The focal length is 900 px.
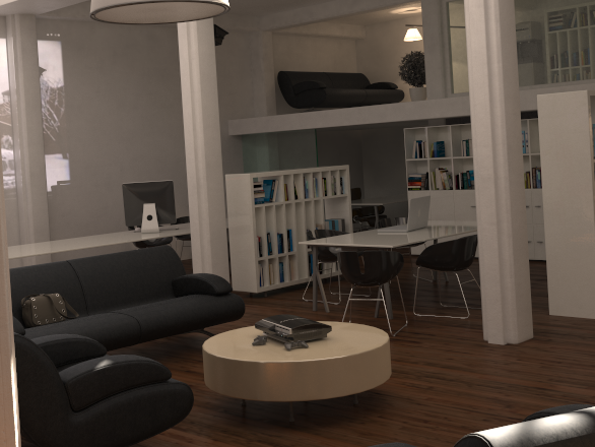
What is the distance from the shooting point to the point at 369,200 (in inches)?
819

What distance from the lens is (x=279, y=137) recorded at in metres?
19.8

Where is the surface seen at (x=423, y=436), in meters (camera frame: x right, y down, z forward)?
(0.95, 1.60, 7.00)

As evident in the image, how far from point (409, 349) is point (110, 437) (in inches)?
172

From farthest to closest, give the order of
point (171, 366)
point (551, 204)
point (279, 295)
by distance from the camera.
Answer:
point (279, 295), point (551, 204), point (171, 366)

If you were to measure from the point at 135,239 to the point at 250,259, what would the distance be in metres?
2.03

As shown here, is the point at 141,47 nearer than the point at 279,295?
No

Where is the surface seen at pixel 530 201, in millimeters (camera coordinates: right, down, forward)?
(4045, -393, 16040)

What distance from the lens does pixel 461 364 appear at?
30.0 ft

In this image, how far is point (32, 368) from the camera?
5926 millimetres

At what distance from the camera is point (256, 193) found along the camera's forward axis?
13.7m

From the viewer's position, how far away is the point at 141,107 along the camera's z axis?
18422 millimetres

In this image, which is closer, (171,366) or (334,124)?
(171,366)

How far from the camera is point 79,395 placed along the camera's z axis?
615cm

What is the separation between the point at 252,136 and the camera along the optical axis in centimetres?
2036

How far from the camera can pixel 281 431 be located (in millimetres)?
7265

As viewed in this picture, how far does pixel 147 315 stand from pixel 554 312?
199 inches

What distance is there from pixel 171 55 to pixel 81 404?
13.8m

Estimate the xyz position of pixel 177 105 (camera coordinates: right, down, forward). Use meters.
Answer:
(-2.59, -2.54, 19.14)

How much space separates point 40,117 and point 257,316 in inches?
259

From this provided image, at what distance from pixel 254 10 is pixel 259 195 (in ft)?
23.7

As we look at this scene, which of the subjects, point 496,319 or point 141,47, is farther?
point 141,47

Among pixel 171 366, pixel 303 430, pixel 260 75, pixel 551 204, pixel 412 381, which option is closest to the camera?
pixel 303 430
